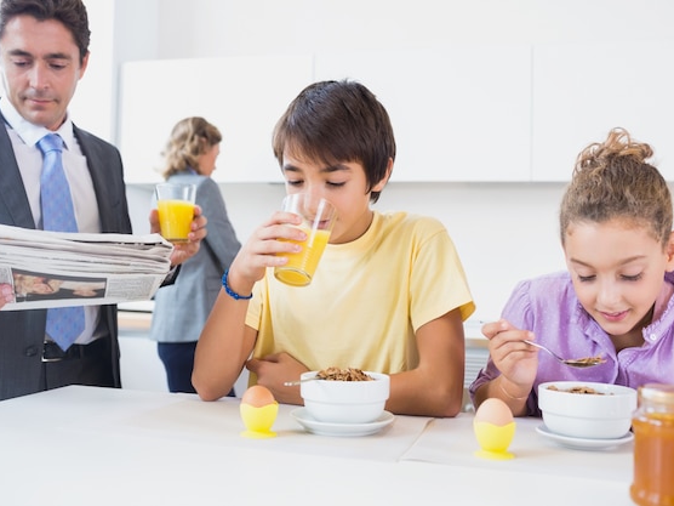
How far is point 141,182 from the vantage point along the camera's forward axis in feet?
12.0

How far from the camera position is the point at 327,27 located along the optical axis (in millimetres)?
3768

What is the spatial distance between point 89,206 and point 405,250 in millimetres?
775

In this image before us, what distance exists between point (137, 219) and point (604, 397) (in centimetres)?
335

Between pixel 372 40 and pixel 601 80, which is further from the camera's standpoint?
pixel 372 40

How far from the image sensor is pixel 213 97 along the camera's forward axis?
3521mm

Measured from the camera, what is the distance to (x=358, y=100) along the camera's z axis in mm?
1378

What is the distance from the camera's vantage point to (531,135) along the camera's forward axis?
315 centimetres

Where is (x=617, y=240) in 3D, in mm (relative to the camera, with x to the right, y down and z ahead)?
(473, -20, 1179)

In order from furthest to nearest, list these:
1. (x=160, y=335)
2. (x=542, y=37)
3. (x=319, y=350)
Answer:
(x=542, y=37) → (x=160, y=335) → (x=319, y=350)

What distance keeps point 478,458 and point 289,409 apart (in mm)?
410

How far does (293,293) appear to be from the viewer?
1464 millimetres

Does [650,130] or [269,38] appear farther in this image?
[269,38]

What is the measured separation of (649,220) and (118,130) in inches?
120

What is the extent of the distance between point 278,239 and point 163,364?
2.32m

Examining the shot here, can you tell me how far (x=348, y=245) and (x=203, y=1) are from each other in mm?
2931

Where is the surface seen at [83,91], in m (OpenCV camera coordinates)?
(-1.34, -0.85, 3.74)

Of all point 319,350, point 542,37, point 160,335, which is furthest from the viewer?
point 542,37

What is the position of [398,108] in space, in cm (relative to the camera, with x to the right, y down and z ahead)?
(29, -67, 329)

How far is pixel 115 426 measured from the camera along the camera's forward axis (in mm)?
1045

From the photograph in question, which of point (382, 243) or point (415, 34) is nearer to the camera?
point (382, 243)

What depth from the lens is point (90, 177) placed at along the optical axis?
66.8 inches

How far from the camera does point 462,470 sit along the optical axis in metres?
0.83
